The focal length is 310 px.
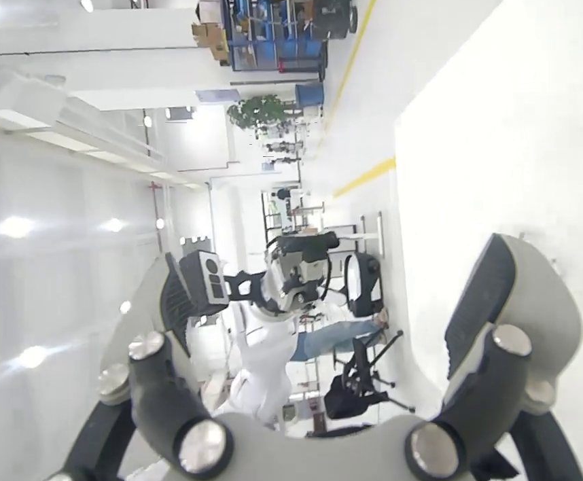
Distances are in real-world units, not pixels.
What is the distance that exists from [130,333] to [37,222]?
6.25 m

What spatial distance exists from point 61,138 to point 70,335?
3149 millimetres

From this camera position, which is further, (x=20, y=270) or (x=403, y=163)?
(x=20, y=270)

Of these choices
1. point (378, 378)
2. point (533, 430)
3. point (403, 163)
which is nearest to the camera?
point (533, 430)

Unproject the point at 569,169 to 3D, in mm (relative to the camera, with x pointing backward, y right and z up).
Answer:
(-261, 267, 68)

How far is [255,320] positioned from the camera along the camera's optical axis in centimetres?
44.1

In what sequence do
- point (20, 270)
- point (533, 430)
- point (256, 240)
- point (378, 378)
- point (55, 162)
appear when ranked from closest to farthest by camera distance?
point (533, 430), point (378, 378), point (20, 270), point (55, 162), point (256, 240)

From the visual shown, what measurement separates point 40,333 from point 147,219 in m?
3.21

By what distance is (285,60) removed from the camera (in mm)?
4913

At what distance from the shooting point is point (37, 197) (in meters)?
5.16

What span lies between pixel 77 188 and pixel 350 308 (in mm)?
5471

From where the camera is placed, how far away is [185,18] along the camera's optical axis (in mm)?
5012

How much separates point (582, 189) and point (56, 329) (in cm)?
607.1

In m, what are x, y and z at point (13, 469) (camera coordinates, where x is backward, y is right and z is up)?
(-3.908, -3.174, -2.644)

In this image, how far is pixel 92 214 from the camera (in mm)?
6039

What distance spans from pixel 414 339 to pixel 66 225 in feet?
20.66

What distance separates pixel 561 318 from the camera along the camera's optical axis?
0.239 ft

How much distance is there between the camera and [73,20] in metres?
4.92

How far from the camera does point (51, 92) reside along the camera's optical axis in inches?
180.42

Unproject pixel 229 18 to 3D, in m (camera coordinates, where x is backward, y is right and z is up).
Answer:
(-4.621, -0.909, 3.379)

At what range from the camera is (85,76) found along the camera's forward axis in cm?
492.8

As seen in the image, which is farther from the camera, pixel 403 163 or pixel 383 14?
pixel 383 14

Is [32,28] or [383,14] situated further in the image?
[32,28]
